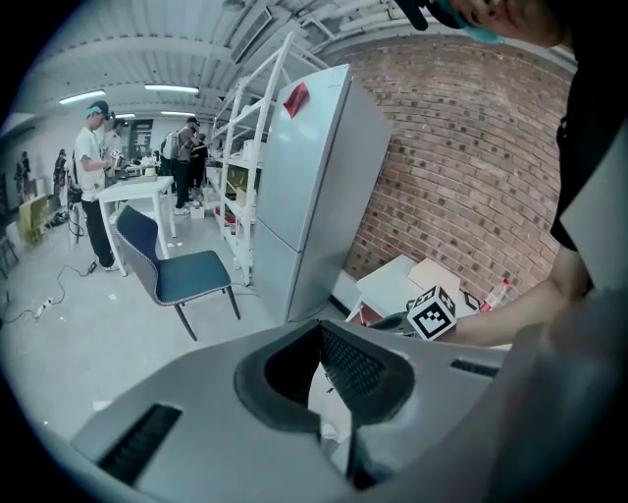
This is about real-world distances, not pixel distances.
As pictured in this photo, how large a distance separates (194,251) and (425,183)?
2229mm

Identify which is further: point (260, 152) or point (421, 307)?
point (260, 152)

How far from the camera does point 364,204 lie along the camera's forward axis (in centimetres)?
94.3

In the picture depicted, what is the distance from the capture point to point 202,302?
982mm

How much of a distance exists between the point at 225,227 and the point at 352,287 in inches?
66.99

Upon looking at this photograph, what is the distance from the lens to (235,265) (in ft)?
4.144

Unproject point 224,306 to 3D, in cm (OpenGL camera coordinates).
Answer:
(-73.2, -45.6, -102.7)

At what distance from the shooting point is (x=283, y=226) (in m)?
0.762

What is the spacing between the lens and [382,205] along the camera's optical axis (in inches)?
38.04

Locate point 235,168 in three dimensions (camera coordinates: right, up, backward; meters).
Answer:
(-0.988, 0.989, -1.566)

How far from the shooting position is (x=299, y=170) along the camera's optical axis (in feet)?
2.006

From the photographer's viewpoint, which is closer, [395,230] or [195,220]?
[395,230]

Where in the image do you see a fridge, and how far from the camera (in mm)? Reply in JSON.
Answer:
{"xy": [315, 187], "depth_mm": 583}

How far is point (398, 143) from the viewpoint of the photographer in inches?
31.07

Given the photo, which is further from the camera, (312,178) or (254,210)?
(254,210)

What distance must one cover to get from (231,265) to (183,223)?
4.581 feet

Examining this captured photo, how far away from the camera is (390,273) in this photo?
639 millimetres

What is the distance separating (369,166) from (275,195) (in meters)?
0.562
